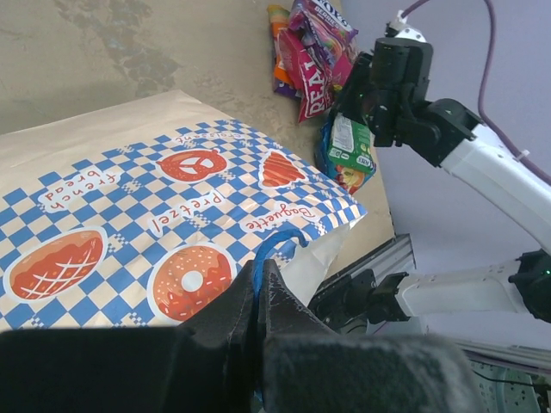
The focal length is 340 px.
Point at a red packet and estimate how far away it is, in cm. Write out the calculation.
Location: (308, 79)
Edge pixels: (295, 33), (317, 115)
Span in the image = √((317 − 295)² + (115 − 33)²) = 85 px
True span ≈ 14.6 cm
Depth = focal length × true span ÷ span in the image = 340 × 14.6 ÷ 85 = 58.4 cm
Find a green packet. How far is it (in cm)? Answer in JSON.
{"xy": [349, 151], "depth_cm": 64.3}
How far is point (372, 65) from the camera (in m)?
0.427
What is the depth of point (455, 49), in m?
0.700
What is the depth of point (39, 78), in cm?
39.2
